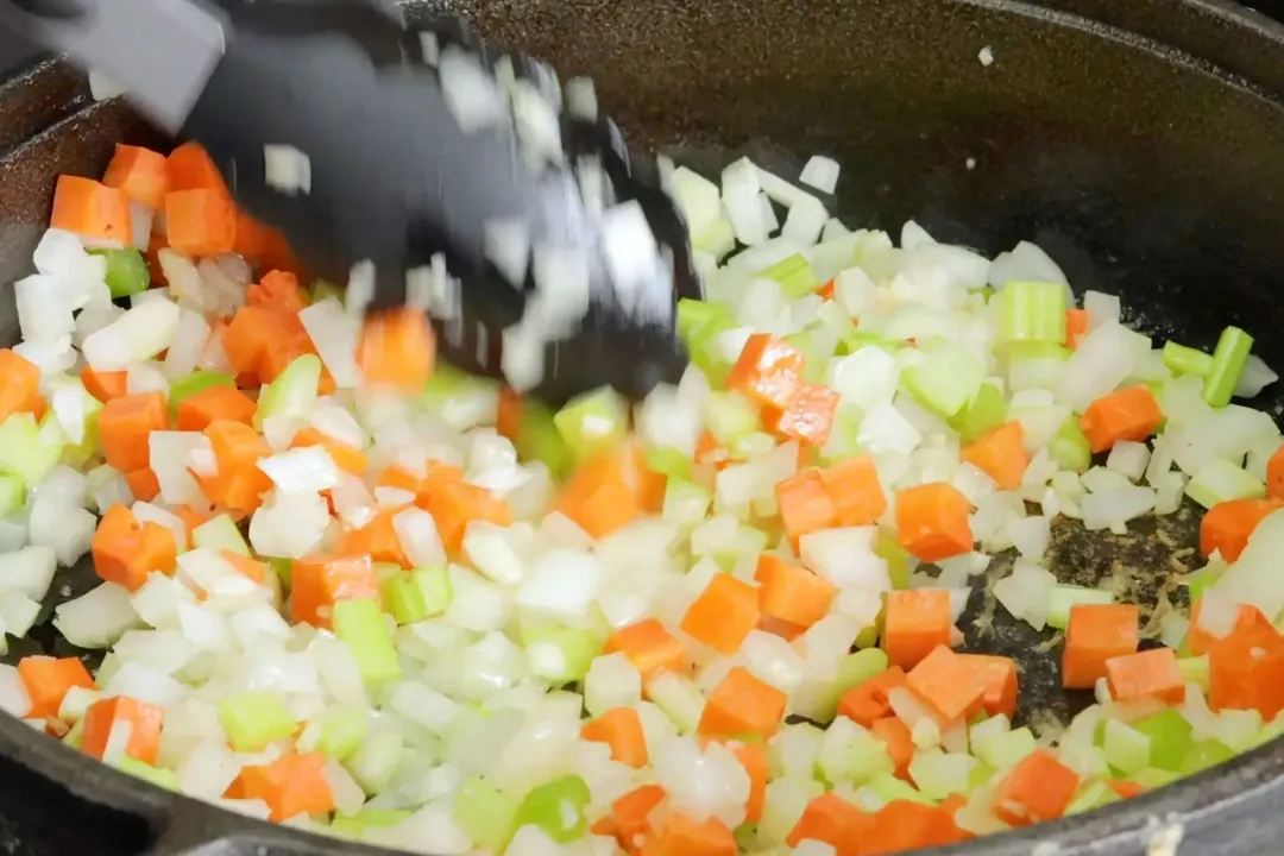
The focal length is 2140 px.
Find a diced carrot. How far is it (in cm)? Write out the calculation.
Pixel: (611, 490)
Endpoints: (564, 514), (652, 471)
Size in the image = √((652 − 564)² + (514 − 471)²) = 98 px
Physical size ≈ 1.5 cm
Distance from the camera = focal length × physical size / size in the image = 2140 × 1.5 / 98 = 32.8 cm
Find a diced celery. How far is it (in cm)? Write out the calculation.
Pixel: (367, 640)
Endpoints: (347, 600), (388, 680)
Size in the image = √((388 − 347)² + (680 − 600)²) = 90 px
Physical size ≈ 1.3 cm
Distance from the camera = focal length × physical size / size in the image = 2140 × 1.3 / 90 = 30.9 cm
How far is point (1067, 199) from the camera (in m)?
0.368
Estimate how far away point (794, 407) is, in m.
0.337
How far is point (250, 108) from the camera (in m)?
0.295
